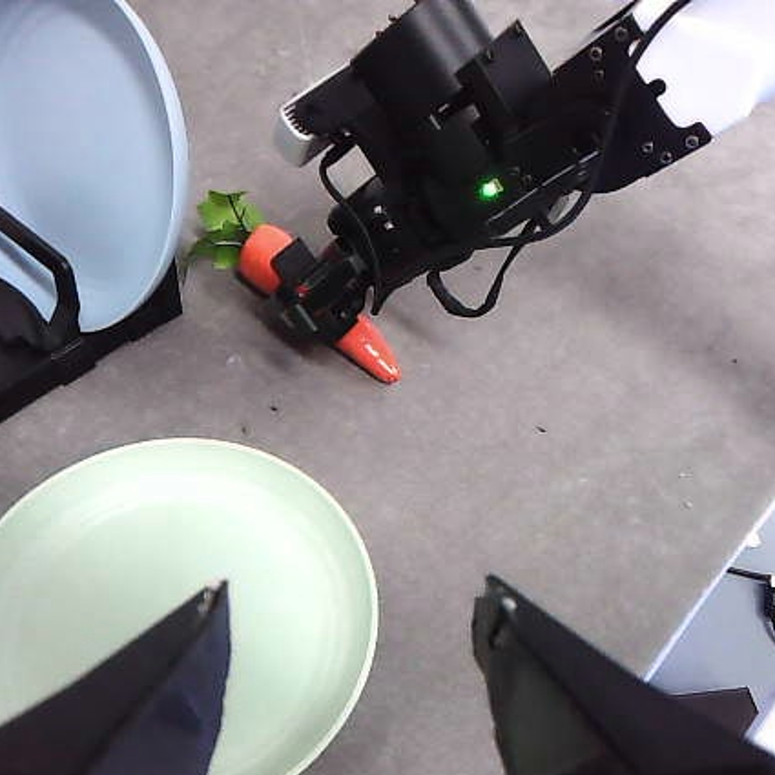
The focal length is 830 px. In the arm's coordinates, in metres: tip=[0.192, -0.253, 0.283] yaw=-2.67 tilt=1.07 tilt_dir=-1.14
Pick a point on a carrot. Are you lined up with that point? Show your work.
Carrot: at (371, 349)
Spot straight below the gripper: below the image
Error right in the image ≈ 0.027 m
Error up in the image ≈ 0.322 m
Image right, in the arm's axes = (cos(yaw), sin(yaw)) = (cos(-2.67), sin(-2.67)) = (-0.891, -0.454)
Image up, in the arm's axes = (-sin(yaw), cos(yaw)) = (0.454, -0.891)
Move = error right × image right + error up × image up = 0.027 × (-0.891, -0.454) + 0.322 × (0.454, -0.891) = (0.122, -0.299) m
New position = tip + move = (0.192, -0.253) + (0.122, -0.299) = (0.314, -0.552) m
Distance to move = √(0.122² + (-0.299)²) = 0.323 m
Lined up (within 0.02 m)? 0.323 ≥ 0.02, so no
